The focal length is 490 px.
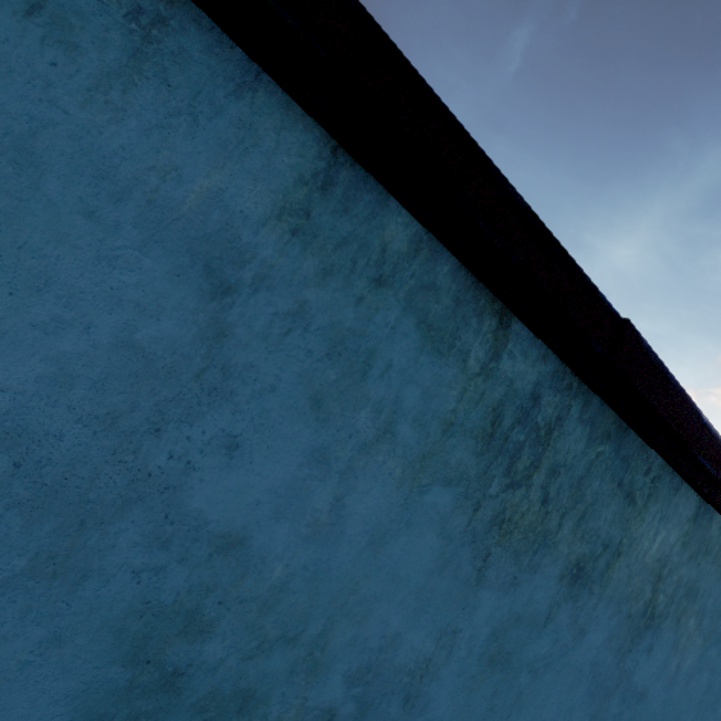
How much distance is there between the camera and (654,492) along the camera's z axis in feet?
7.20

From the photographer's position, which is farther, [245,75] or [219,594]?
[219,594]

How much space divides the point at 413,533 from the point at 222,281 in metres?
1.00

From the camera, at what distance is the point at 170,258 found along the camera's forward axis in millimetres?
1209

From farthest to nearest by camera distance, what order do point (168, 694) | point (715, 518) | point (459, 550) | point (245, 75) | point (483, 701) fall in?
point (715, 518)
point (483, 701)
point (459, 550)
point (168, 694)
point (245, 75)

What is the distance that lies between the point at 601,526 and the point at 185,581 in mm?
1709

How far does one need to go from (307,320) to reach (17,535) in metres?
0.83

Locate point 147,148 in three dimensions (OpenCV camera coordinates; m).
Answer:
(-0.47, -0.47, 1.17)

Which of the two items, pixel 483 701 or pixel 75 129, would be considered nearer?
pixel 75 129

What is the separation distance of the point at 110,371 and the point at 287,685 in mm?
1069

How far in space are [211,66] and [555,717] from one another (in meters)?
2.76

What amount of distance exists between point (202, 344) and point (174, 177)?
1.27 ft

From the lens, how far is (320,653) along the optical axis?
151cm

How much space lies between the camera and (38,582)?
3.83ft

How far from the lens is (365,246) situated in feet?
4.64

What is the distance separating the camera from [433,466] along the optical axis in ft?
5.28

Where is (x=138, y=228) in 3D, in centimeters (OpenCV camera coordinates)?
(-49, -29, 118)

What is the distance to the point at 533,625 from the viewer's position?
1934 mm

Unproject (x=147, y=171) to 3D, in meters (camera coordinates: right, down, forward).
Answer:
(-0.47, -0.42, 1.17)

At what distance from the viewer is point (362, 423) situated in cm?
148

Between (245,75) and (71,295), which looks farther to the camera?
(245,75)

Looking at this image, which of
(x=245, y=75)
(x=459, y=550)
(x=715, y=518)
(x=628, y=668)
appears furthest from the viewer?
(x=715, y=518)

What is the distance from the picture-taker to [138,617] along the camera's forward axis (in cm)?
127
